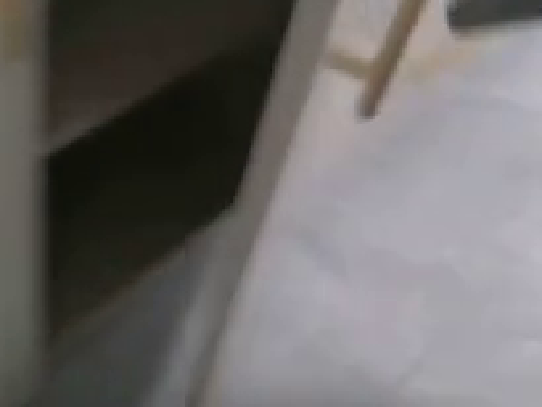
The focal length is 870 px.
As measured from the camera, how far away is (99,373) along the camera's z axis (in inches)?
34.92

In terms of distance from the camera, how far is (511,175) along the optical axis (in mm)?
1153

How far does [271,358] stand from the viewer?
37.62 inches

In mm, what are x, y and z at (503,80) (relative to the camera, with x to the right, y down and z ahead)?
(326, -174, 1237)

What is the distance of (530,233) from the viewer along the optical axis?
111.5cm

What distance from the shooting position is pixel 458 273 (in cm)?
106.2

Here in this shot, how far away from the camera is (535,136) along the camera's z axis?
119.6cm

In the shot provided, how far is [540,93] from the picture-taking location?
1.237 m

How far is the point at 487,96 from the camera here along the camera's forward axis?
3.985 ft

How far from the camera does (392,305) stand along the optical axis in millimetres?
1022
